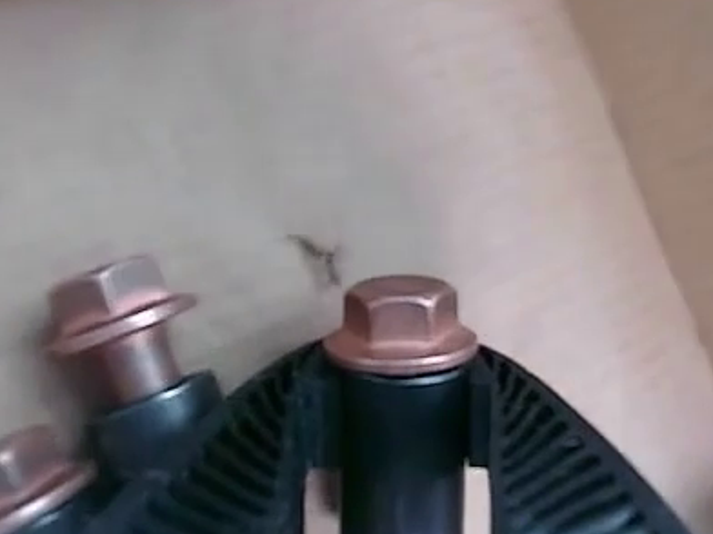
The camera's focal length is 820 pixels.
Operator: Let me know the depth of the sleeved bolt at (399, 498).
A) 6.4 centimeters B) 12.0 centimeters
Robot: B
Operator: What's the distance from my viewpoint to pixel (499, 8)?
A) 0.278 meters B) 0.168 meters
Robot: B
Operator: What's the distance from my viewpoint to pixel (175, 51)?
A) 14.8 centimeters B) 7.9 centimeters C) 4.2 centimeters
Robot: A
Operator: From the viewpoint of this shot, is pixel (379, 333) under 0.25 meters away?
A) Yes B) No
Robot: A
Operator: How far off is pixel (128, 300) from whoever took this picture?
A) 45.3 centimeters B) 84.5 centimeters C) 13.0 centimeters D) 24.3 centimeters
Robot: C
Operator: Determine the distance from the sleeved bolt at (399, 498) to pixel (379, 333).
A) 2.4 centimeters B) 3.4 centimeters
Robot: A
